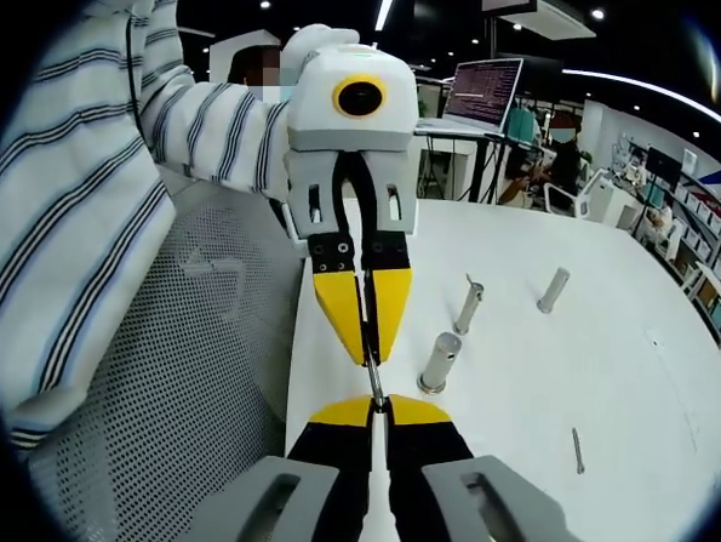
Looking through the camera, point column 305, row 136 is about 0.13 meters away.
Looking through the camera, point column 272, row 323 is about 0.26 meters away.
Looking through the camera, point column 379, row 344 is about 0.12 meters away.
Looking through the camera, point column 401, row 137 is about 0.14 meters away.
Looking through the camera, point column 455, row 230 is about 0.45 meters away.
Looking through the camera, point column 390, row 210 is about 0.14 meters away.
